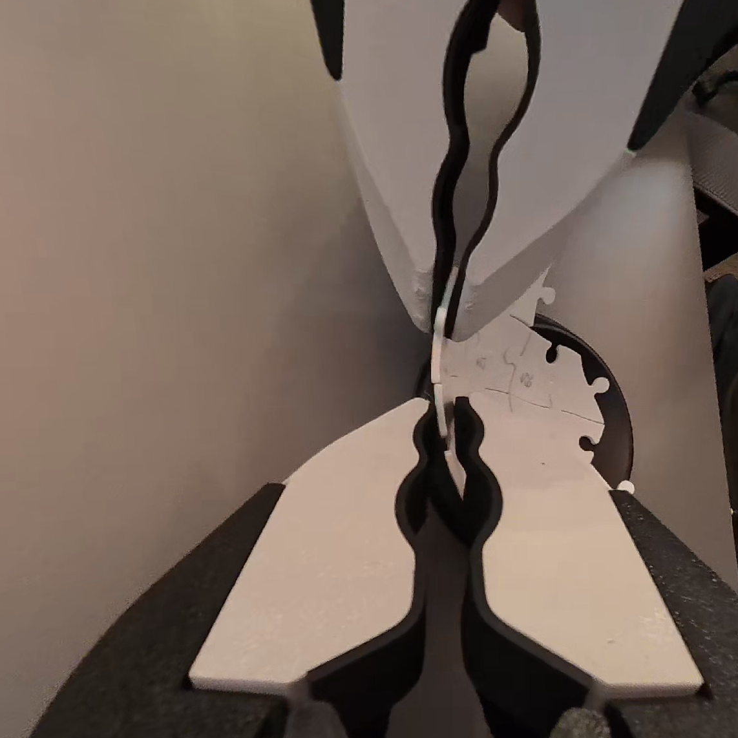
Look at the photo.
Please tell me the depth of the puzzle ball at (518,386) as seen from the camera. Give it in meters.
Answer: 0.168m
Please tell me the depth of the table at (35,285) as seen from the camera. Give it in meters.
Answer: 0.141m
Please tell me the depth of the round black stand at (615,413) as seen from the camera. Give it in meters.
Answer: 0.177m
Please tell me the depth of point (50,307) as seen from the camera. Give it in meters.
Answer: 0.141m
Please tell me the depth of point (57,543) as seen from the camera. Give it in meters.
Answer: 0.125m
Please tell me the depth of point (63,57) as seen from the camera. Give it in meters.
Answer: 0.161m
